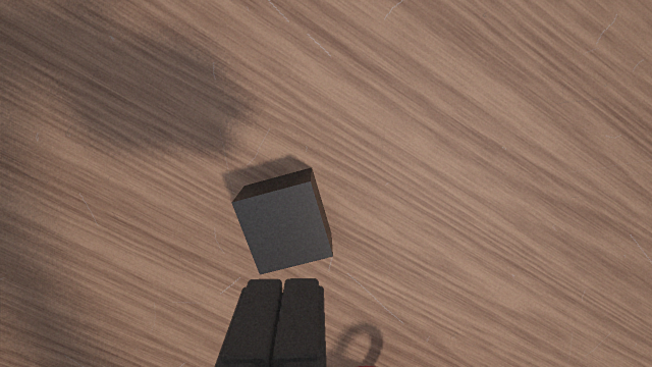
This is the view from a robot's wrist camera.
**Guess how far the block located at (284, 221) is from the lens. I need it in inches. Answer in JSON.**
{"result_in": 7.5}

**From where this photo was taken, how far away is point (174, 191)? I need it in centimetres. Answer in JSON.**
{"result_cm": 21.7}

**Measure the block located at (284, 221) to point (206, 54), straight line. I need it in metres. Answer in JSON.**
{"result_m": 0.111}

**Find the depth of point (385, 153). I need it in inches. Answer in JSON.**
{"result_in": 8.3}

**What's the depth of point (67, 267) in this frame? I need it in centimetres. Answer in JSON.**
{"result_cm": 23.3}

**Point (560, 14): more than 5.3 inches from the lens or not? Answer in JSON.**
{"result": true}

